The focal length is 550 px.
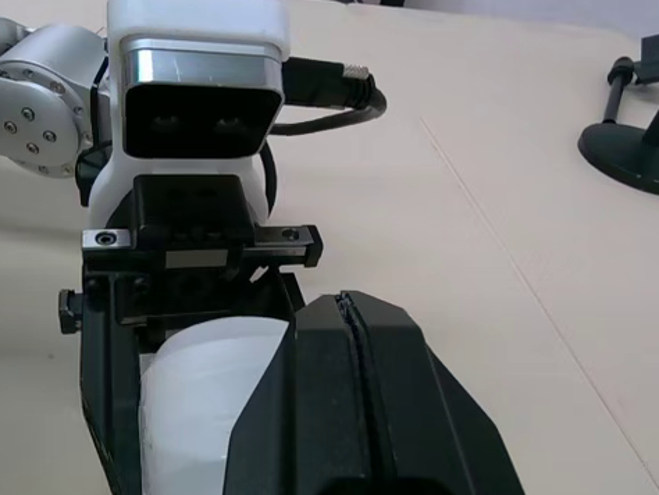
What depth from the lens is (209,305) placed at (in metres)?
0.176

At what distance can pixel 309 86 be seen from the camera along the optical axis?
0.541 ft

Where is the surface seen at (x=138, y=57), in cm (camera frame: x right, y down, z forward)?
(-4.6, -4.6, 13.1)

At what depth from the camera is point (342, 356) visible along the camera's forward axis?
0.231ft

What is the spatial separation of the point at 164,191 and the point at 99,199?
0.033 meters

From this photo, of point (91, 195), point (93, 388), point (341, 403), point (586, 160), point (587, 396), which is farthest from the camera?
point (586, 160)

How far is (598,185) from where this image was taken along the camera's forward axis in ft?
1.389

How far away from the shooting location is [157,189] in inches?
6.43

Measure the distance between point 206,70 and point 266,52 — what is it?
0.057 feet

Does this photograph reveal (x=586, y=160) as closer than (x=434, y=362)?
No

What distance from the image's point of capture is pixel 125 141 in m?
0.149

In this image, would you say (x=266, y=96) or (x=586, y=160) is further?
(x=586, y=160)

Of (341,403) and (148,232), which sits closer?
(341,403)

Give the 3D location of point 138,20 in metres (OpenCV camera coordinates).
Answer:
(-0.046, -0.055, 0.130)

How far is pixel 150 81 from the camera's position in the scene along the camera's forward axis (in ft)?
0.423

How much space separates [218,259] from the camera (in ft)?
0.539

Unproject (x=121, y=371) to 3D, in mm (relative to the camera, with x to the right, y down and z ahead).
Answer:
(-54, 32, 136)

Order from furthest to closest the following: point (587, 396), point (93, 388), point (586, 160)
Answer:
1. point (586, 160)
2. point (587, 396)
3. point (93, 388)

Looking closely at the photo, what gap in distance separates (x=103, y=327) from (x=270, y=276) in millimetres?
56

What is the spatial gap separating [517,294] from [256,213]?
0.581ft

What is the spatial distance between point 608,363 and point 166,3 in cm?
25.9

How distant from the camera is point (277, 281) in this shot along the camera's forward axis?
180mm

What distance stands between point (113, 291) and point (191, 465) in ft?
0.264
